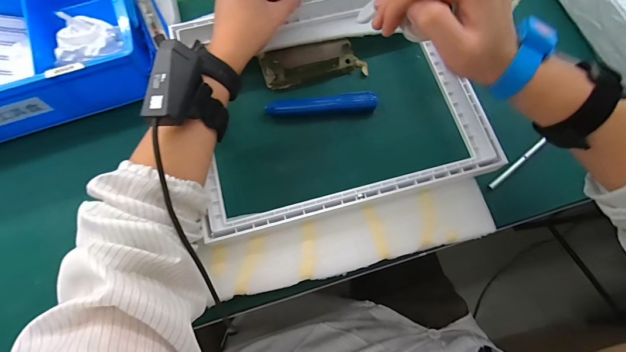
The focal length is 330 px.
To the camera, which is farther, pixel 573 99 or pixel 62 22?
pixel 62 22

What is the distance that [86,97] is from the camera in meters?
0.40

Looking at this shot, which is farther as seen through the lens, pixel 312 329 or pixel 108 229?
pixel 312 329

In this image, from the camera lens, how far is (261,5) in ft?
1.18

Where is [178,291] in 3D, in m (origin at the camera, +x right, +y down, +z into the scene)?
(-0.115, 0.098, 0.283)

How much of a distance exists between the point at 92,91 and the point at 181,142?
19.0 centimetres

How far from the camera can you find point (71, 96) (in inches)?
15.43

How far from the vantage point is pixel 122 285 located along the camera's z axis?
0.23 m

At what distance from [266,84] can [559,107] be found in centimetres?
32.6

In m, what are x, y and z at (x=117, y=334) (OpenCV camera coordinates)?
(-0.130, 0.106, 0.222)

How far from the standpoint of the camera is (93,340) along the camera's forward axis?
21.2 centimetres

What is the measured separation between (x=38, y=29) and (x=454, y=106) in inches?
20.47

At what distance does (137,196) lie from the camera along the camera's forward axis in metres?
0.27

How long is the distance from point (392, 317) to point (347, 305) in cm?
7.8

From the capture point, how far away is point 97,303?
217 millimetres

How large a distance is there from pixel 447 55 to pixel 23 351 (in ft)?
1.13

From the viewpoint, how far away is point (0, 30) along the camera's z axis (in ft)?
1.46

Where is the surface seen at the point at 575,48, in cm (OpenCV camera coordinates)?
(40.7, -19.8, 51.6)

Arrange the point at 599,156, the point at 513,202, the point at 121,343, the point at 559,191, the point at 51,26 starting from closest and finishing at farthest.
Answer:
the point at 121,343, the point at 599,156, the point at 51,26, the point at 559,191, the point at 513,202

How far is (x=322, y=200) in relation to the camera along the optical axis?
0.36 m

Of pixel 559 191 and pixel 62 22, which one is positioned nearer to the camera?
pixel 62 22

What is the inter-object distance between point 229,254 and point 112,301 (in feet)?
0.47

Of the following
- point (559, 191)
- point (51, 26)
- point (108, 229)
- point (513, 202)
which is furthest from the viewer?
point (513, 202)
